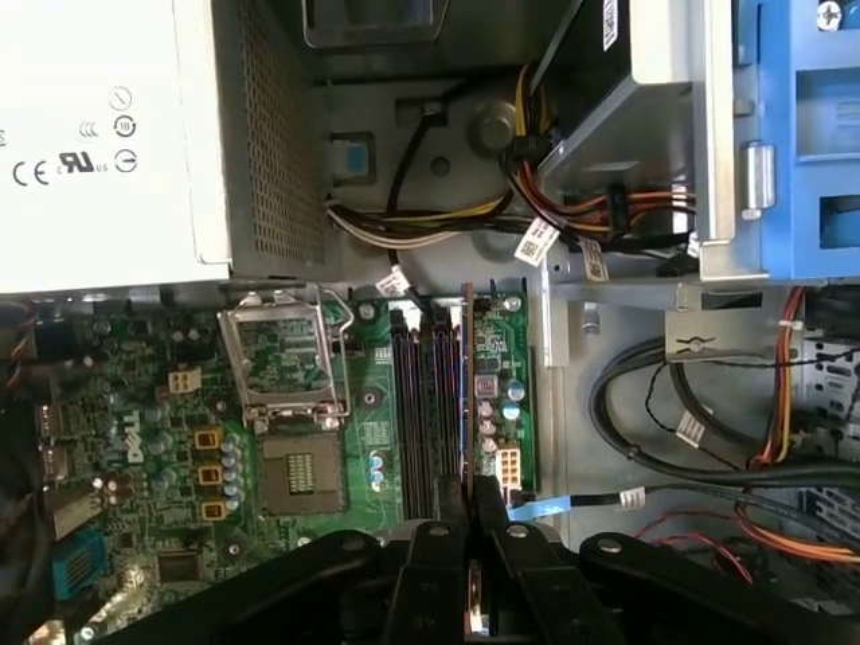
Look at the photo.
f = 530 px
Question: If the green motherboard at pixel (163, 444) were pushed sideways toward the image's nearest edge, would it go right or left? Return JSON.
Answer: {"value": "left"}

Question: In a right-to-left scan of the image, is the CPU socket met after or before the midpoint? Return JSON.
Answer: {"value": "after"}

